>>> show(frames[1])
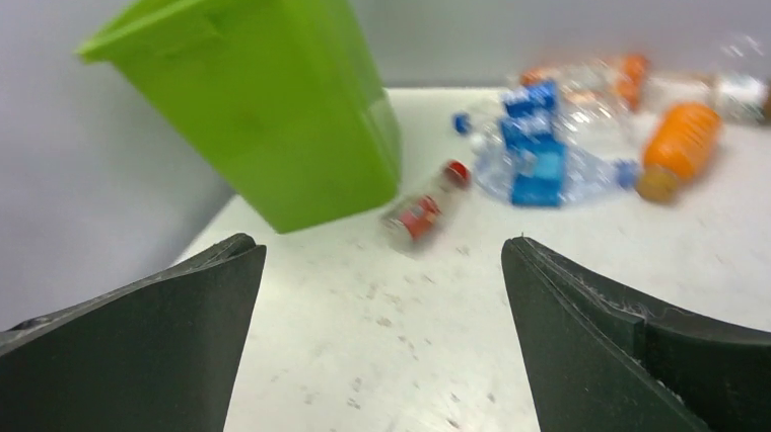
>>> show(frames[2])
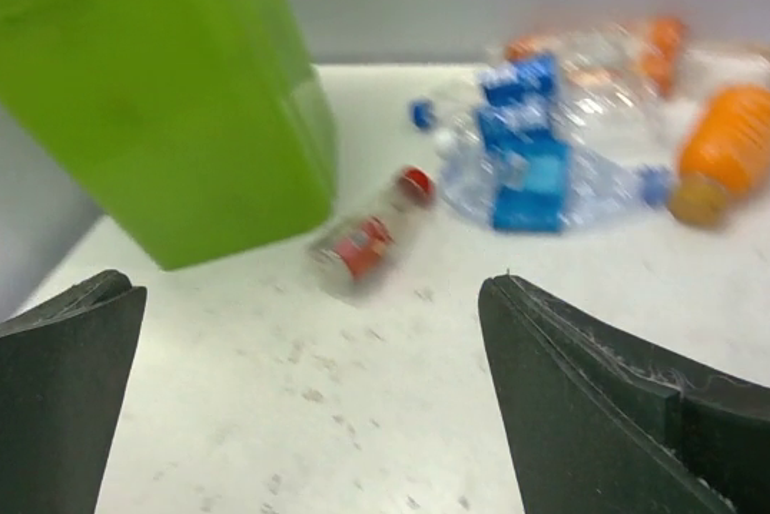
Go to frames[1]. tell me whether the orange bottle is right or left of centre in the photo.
right
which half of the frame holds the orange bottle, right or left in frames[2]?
right
